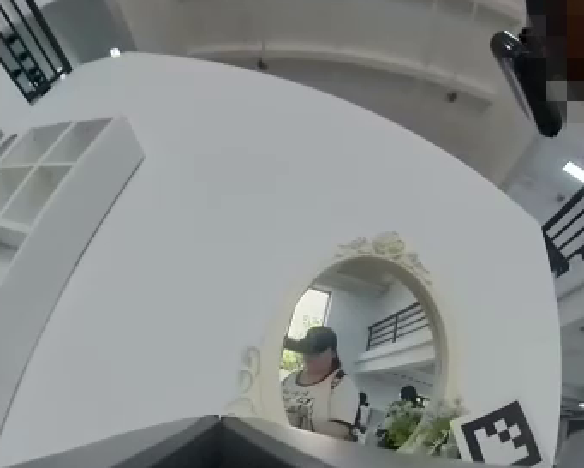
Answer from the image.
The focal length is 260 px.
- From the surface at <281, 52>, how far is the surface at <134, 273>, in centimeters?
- Around 464.9 centimeters
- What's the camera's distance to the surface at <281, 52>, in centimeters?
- Around 412.9 centimeters
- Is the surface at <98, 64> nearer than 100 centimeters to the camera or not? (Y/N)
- N
